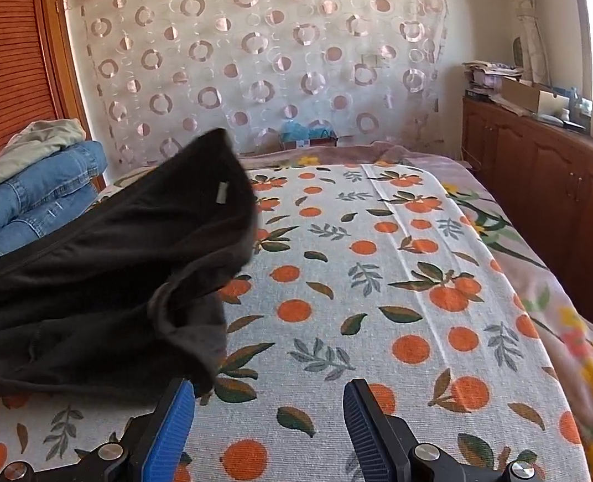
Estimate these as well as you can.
Quick one: the point at 251,150 nearer the lens than the point at 133,299?
no

What depth does the camera see the point at 461,153 at, in inches? Reply in plain English.
The point at 461,153 has a depth from the camera of 78.5 inches.

How far is the point at 48,50 from me, looking through this camera, in inches? Reply in plain English.
From the viewpoint of this photo, the point at 48,50 is 38.1 inches away.

How far into the scene is the point at 129,420, counting from the camera, in inches? Reply in plain English.
Measured from the camera, the point at 129,420 is 5.1 inches away.

In this image, which is closer: the point at 308,251 or the point at 271,316? Reply in plain English.
Of the point at 308,251 and the point at 271,316, the one in front from the camera's view is the point at 271,316.

Tell me how far it is between the point at 251,150 and the point at 308,251. I need it in inches. Reply in plain English.
The point at 251,150 and the point at 308,251 sit about 76.9 inches from each other.

I'm wondering how far the point at 129,420 is from the point at 48,50. I need it in inches. Reply in plain English.
Going straight from the point at 48,50 to the point at 129,420 covers 59.1 inches.

